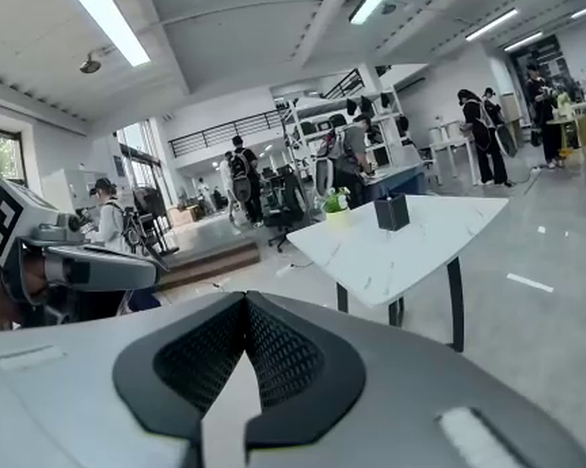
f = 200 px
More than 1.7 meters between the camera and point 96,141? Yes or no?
yes
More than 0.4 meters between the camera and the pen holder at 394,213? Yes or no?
yes
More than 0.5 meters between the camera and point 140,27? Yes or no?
yes
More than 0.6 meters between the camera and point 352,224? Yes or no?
yes
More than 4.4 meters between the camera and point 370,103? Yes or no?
no
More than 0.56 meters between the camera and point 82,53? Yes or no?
yes
